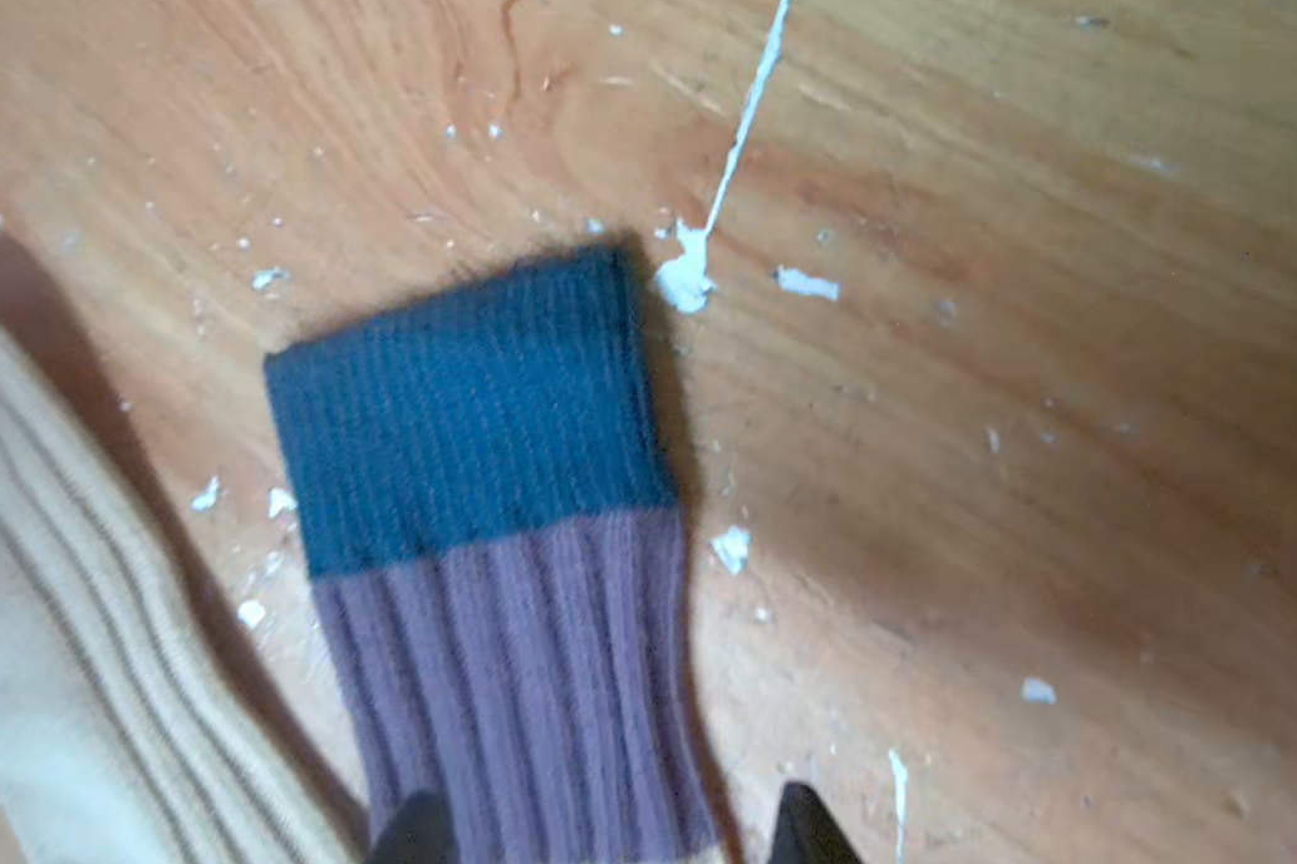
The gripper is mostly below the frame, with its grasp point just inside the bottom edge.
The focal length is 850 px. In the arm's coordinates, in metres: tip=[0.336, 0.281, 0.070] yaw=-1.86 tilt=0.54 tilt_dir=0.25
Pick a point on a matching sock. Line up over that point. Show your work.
Matching sock: at (466, 422)
Spot straight below the gripper: (707, 671)
Offset right in the image: about -0.043 m
Offset up in the image: about 0.039 m
Image right, in the arm's axes = (cos(yaw), sin(yaw)) = (cos(-1.86), sin(-1.86)) = (-0.285, -0.958)
Image up, in the arm's axes = (-sin(yaw), cos(yaw)) = (0.958, -0.285)
Move = offset right * image right + offset up * image up = -0.043 * (-0.285, -0.958) + 0.039 * (0.958, -0.285) = (0.050, 0.030) m
Goal = tip + move = (0.336, 0.281) + (0.050, 0.030) = (0.386, 0.311) m
Distance to move = sqrt(0.050^2 + 0.030^2) = 0.058 m
Lined up to begin with (within 0.02 m)? 0.058 >= 0.02, so no
